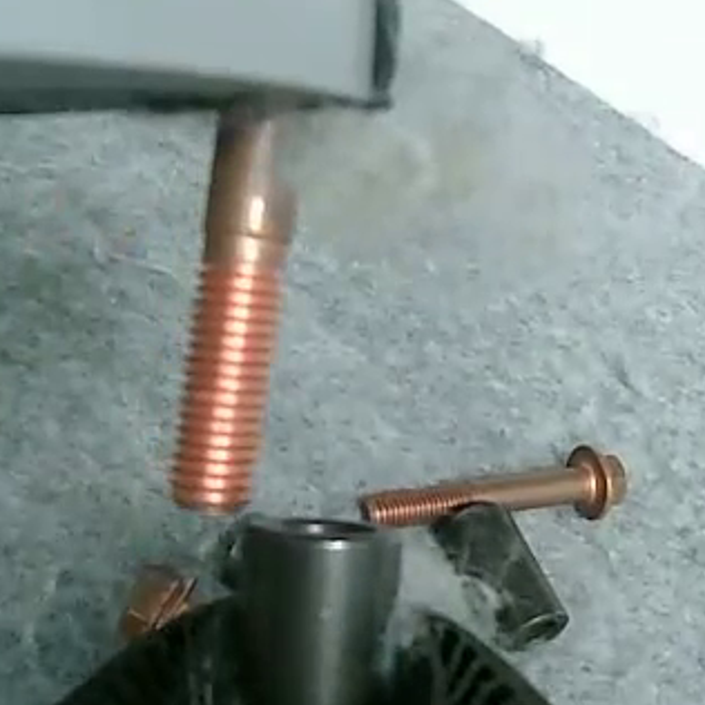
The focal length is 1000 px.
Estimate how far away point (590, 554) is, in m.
0.27
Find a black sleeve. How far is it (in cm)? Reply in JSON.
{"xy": [308, 565], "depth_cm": 10.7}
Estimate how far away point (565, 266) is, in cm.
35.6
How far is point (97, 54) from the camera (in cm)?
7.0
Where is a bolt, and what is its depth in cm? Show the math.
Pixel: (487, 494)
Endpoints: (375, 491), (624, 481)
Apparent size = √((624 - 375)² + (491 - 481)²) = 249 px
Actual size ≈ 6.7 cm
Depth = focal length × actual size / apparent size = 1000 × 6.7 / 249 = 26.9 cm
